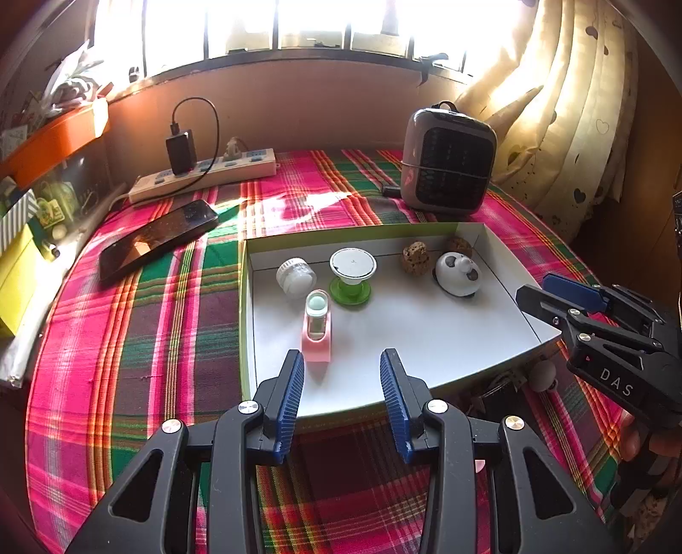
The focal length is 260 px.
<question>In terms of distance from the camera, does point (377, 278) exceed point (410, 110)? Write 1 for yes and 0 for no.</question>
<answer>0</answer>
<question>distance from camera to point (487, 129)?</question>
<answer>Roughly 232mm from the viewpoint.</answer>
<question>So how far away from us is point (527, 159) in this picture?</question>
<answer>About 449mm.</answer>
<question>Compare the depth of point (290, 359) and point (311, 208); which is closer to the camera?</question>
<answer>The closer one is point (290, 359).</answer>
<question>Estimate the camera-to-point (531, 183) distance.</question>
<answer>It's roughly 553mm from the lens.</answer>
